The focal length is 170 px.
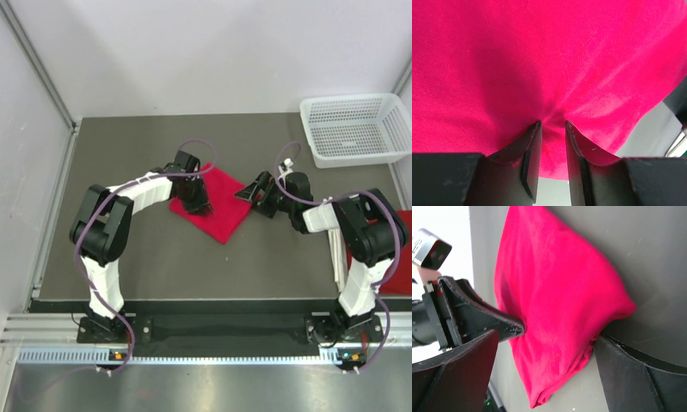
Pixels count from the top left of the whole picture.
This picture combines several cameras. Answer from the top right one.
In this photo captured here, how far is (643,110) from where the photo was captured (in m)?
0.192

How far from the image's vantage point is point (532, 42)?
0.348 feet

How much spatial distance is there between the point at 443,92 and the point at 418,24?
36 millimetres

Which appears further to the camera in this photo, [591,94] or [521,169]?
[591,94]

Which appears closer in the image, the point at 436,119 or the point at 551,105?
the point at 436,119

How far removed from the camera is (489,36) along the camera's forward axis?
95mm

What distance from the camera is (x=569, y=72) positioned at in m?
0.128

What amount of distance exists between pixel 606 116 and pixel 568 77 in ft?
0.227

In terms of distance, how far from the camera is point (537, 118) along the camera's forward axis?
5.33 inches

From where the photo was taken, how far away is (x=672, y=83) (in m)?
0.192

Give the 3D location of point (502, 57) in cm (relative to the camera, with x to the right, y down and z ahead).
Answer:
(-3.1, -2.8, 10.4)

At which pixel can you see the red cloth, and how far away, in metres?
(541, 65), 0.115 metres

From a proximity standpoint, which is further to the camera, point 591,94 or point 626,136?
point 626,136

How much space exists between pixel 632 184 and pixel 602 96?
0.425ft

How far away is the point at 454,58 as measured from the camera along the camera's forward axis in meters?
0.093

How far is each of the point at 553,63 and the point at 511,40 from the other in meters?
0.032

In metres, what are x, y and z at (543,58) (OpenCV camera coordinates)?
(-0.005, -0.030, 0.114)

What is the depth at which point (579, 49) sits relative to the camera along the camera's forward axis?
0.124 meters
